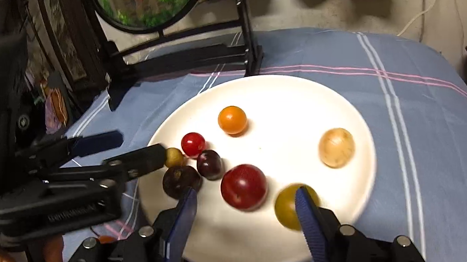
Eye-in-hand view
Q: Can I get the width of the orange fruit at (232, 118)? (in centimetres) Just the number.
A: 3.6
